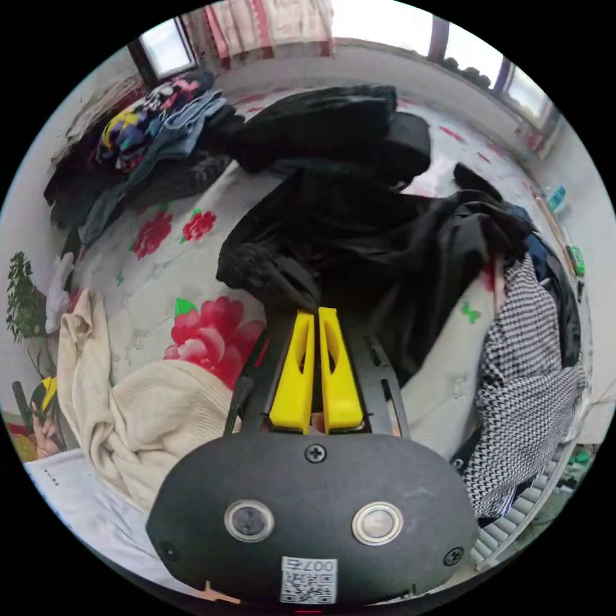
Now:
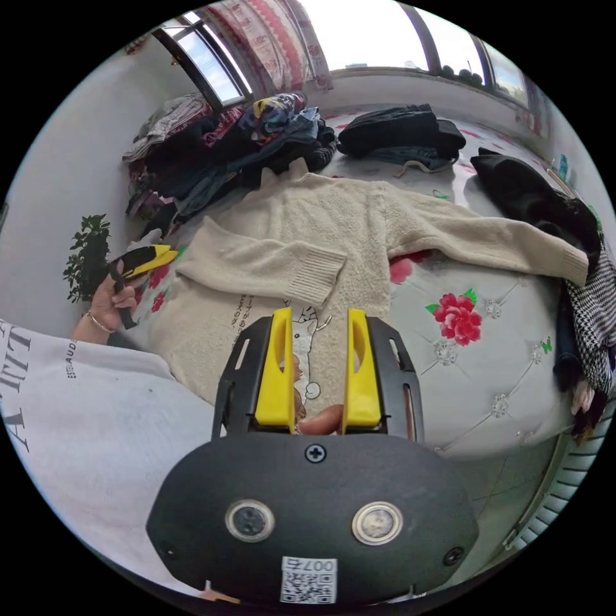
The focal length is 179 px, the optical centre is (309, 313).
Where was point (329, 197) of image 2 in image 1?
[182, 271]
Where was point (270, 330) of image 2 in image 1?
moved
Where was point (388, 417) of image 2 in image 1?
on the gripper
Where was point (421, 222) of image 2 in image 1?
hidden
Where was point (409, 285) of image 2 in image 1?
hidden
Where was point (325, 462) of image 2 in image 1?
on the gripper
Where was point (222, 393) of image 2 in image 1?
on the gripper
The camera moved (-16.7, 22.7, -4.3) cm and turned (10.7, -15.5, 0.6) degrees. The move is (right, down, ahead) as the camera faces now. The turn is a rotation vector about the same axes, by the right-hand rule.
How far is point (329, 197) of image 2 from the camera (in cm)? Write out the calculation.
In image 1: (182, 271)
Lens distortion: too large to triangulate
Depth ≈ 32.6 cm
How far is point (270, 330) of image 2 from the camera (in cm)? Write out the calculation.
In image 1: it moved, so can't triangulate
Depth ≈ 9.7 cm
